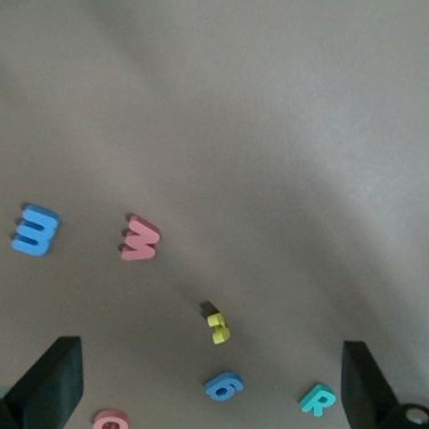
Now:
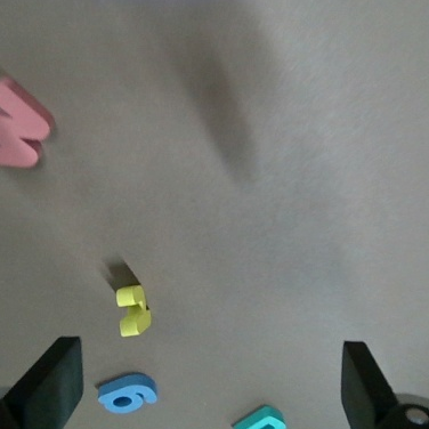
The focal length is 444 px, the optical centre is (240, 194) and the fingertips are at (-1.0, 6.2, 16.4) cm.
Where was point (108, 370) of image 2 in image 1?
[210, 371]
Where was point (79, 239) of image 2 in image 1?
[180, 291]
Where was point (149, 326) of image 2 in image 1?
[229, 337]
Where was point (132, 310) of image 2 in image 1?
[218, 328]
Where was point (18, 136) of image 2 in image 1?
[144, 243]
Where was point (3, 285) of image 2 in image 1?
[141, 326]
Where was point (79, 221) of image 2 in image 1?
[179, 282]
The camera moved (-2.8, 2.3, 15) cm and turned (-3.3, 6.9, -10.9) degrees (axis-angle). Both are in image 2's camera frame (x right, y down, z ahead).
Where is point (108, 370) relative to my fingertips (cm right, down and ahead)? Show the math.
Match in image 1: (210, 371)
Lens distortion: small
Corrected for the turn = (210, 371) rotated by (3.3, -6.9, 10.9) degrees = (126, 331)
Shift in y = 331 - 370 = -39 px
Pixels from centre = 331 - 194 = 137 px
Depth = (focal length × move down - pixels from centre × move ahead) / shift = (444 × 2.3 - 137 × 15) / (-39) = (1021.2 - 2055) / (-39) = -1033.8 / (-39) = 26.5 cm
Right of the camera = (x - centre x) × depth / focal length = (108 - 240) × 26.5 / 444 = -7.9 cm
Down from the camera = (y - centre y) × depth / focal length = (370 - 194) × 26.5 / 444 = 10.5 cm
From the fingertips = (right, down, depth) - fingertips = (-7.9, 10.5, 26.5) - (-1.0, 6.2, 16.4) = (-6.9, 4.3, 10.1) cm
Between the fingers? no
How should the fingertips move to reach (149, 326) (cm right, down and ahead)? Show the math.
Match in image 1: (229, 337)
Lens distortion: small
Corrected for the turn = (229, 337) rotated by (3.3, -6.9, 10.9) degrees = (151, 301)
Shift in y = 301 - 326 = -25 px
Pixels from centre = 301 - 194 = 107 px
Depth = (focal length × move down - pixels from centre × move ahead) / shift = (444 × 2.3 - 107 × 15) / (-25) = (1021.2 - 1605) / (-25) = -583.8 / (-25) = 23.4 cm
Right of the camera = (x - centre x) × depth / focal length = (149 - 240) × 23.4 / 444 = -4.8 cm
Down from the camera = (y - centre y) × depth / focal length = (326 - 194) × 23.4 / 444 = 7.0 cm
From the fingertips = (right, down, depth) - fingertips = (-4.8, 7.0, 23.4) - (-1.0, 6.2, 16.4) = (-3.8, 0.8, 7.0) cm
Between the fingers? no
